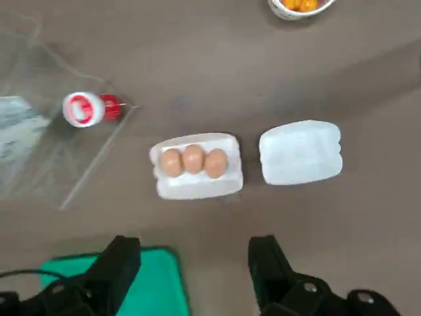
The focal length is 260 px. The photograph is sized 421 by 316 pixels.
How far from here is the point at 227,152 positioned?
0.498 m

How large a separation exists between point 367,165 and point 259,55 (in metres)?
0.304

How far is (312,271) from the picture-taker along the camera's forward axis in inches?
22.52

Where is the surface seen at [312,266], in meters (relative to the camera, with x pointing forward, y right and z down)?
(0.569, 0.226, 0.239)

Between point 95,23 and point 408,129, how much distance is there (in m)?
0.623

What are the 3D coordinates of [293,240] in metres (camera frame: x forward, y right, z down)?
(0.556, 0.176, 0.174)

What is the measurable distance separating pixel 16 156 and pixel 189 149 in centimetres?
28.3

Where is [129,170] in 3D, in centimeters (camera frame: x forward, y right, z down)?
(54.1, -17.7, 2.0)

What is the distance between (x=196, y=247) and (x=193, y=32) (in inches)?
17.56

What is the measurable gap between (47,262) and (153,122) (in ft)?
1.445

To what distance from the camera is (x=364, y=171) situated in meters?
0.506

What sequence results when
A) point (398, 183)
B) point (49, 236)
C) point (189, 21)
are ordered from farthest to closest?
point (49, 236) → point (398, 183) → point (189, 21)

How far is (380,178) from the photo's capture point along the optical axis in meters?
0.508

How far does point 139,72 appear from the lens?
488mm

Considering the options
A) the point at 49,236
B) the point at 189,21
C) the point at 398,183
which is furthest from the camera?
the point at 49,236

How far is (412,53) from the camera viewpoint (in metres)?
0.447

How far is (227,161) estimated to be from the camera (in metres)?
0.493

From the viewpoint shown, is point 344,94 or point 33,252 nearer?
point 344,94

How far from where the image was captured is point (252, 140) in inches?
19.93

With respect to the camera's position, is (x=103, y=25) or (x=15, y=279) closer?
(x=103, y=25)

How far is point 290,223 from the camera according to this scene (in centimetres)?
54.6

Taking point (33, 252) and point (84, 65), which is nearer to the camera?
point (84, 65)

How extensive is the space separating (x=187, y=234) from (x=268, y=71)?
379mm
